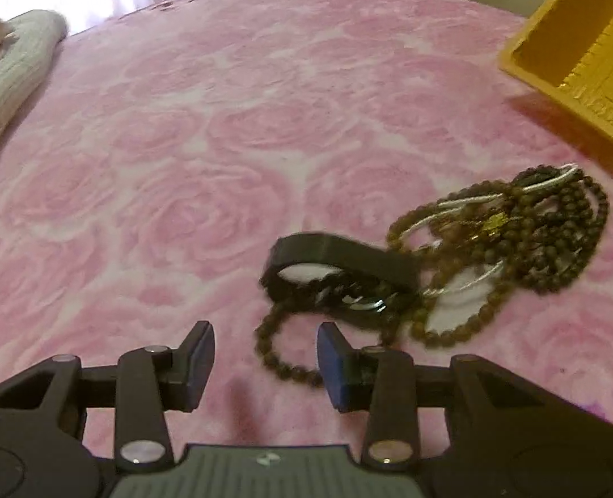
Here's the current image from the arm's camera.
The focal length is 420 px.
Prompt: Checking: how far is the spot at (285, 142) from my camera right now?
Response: 13.2 inches.

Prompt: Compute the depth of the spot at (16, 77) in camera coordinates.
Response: 20.5 inches.

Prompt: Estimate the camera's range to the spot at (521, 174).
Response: 10.2 inches.

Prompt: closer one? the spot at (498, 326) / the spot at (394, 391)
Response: The spot at (394, 391).

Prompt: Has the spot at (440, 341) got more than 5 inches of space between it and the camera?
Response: Yes.

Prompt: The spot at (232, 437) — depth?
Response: 6.4 inches.

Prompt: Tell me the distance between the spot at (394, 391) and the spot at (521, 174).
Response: 9.1 inches.

